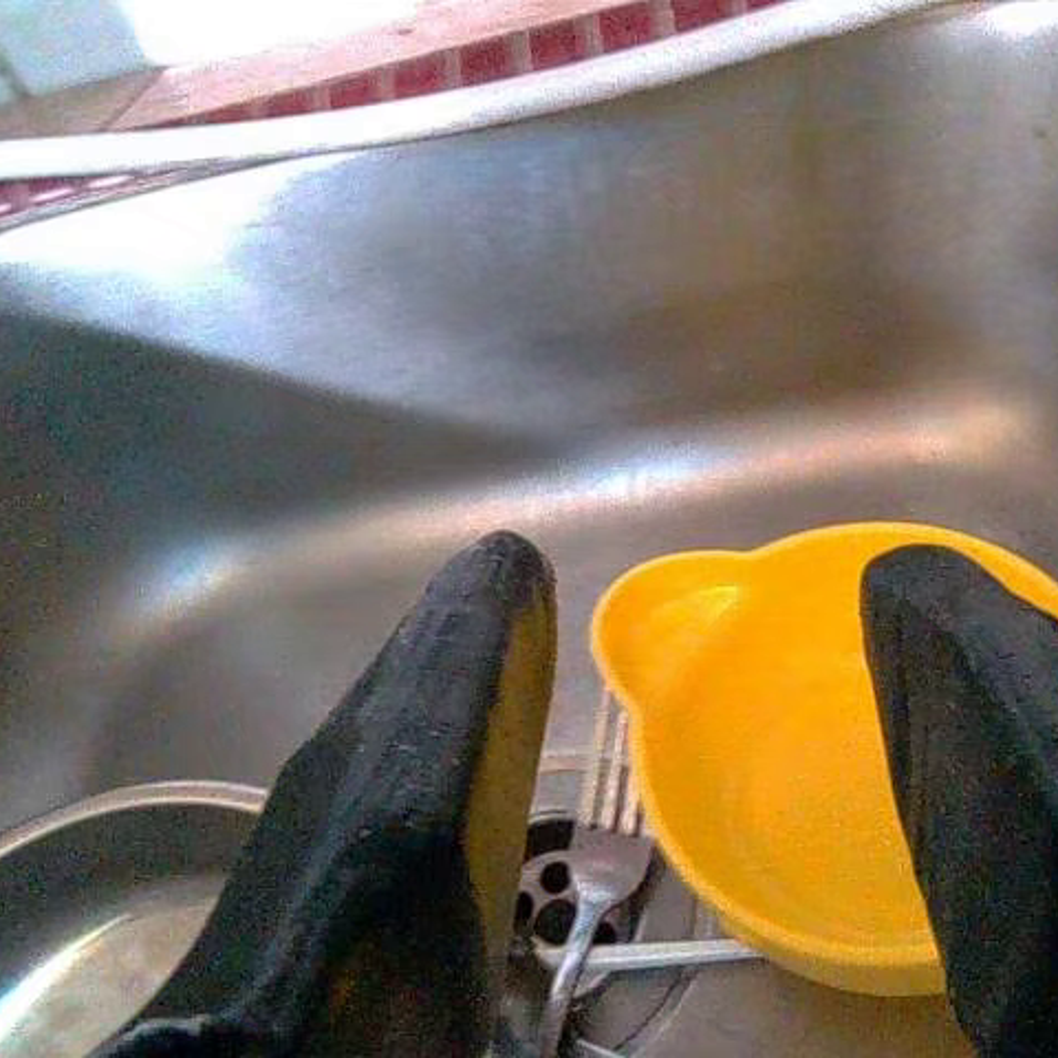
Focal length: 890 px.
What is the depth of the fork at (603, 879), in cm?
24.9
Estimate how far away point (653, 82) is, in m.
0.224
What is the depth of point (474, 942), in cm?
6.5
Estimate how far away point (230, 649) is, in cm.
31.9
